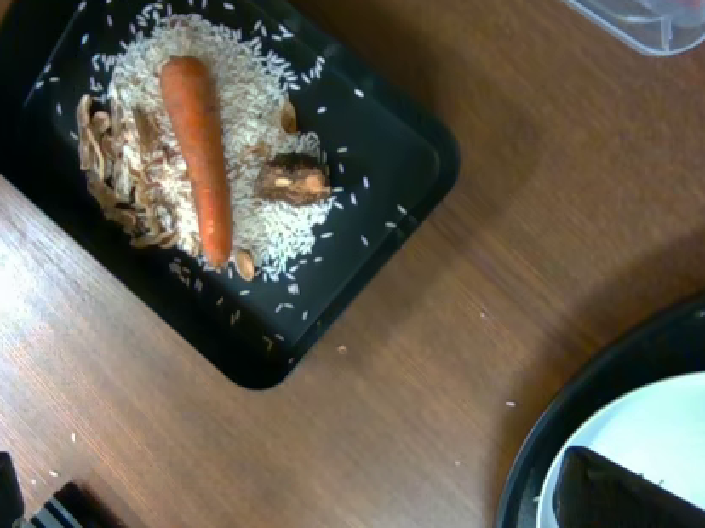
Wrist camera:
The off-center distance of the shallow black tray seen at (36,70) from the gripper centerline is seventeen centimetres to the left.
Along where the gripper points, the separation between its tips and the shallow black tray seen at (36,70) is thirty-two centimetres.
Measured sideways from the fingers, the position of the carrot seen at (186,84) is six centimetres to the left.
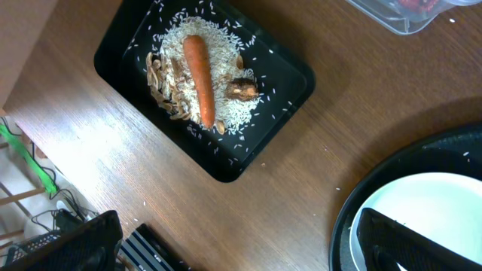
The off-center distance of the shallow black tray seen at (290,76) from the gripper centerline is six centimetres to the right.
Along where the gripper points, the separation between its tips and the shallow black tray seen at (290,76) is twenty-five centimetres.
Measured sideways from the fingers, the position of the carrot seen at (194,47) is six centimetres to the left.
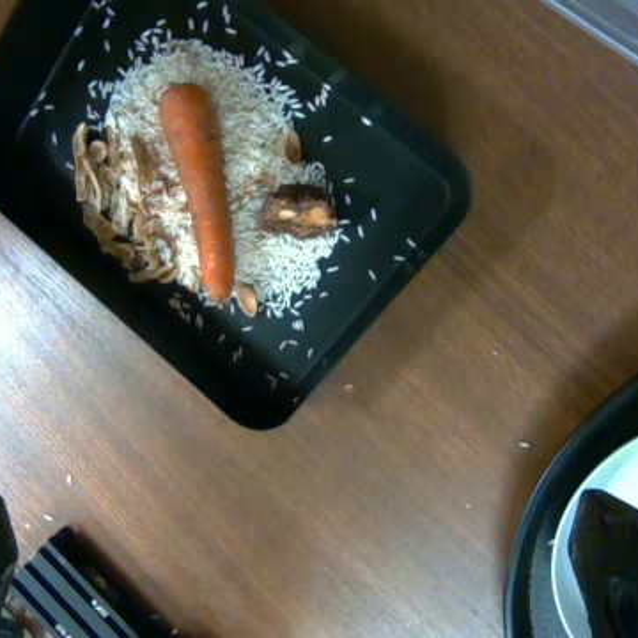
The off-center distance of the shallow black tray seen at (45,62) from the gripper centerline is sixteen centimetres to the left.
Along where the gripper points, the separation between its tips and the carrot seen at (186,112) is twenty-seven centimetres.
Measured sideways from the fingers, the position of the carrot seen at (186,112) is six centimetres to the left.
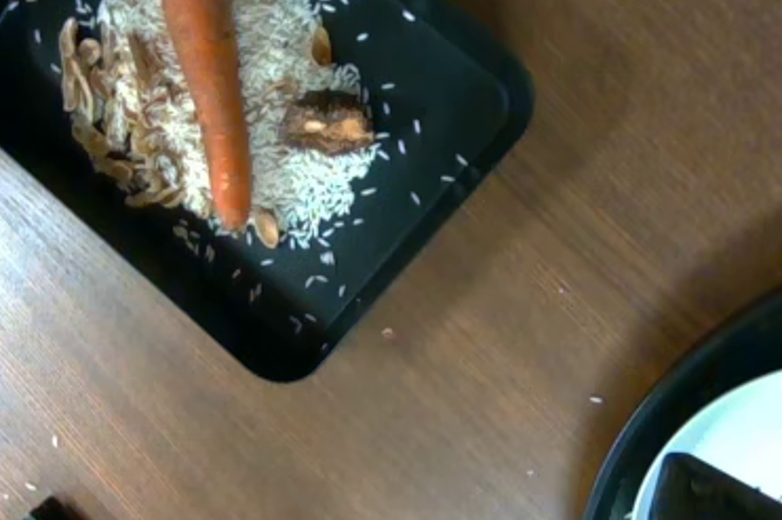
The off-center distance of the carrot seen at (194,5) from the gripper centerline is six centimetres to the left.
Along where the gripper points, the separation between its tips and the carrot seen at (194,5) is twenty-seven centimetres.
